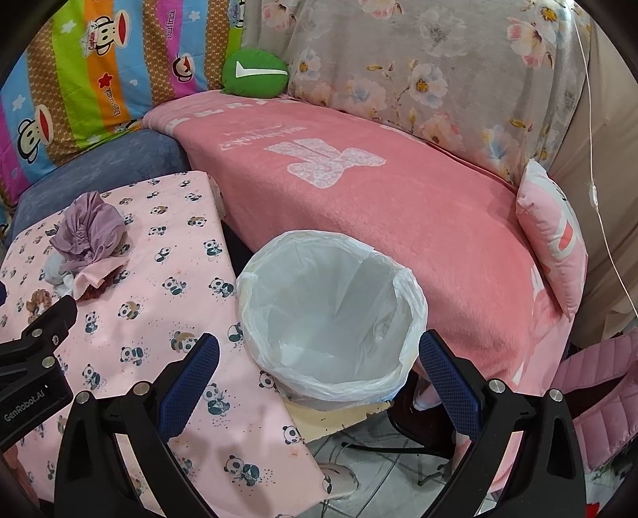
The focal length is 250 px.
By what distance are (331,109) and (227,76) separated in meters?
0.582

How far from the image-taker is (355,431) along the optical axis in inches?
32.00

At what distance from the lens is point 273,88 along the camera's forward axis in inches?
38.80

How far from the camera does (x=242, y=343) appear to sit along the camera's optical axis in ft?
0.870

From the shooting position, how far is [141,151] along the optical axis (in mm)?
602

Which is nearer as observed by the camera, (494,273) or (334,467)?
(334,467)

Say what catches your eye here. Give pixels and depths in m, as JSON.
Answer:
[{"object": "bin", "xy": [330, 323], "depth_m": 0.499}, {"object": "pink blanket", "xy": [379, 207], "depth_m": 0.430}]

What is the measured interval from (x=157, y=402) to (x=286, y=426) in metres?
0.192

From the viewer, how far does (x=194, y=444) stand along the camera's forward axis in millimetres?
177

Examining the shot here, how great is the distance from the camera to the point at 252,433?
0.658ft

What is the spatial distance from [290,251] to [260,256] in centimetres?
5.9

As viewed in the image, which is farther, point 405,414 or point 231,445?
point 405,414

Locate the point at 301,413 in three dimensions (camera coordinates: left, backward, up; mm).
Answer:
(37, -424, -284)

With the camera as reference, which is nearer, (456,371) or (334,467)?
(456,371)

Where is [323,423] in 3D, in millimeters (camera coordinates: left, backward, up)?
(-6, -420, -305)

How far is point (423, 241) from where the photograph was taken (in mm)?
389

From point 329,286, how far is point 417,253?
17.3 centimetres

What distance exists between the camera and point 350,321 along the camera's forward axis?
0.480 meters
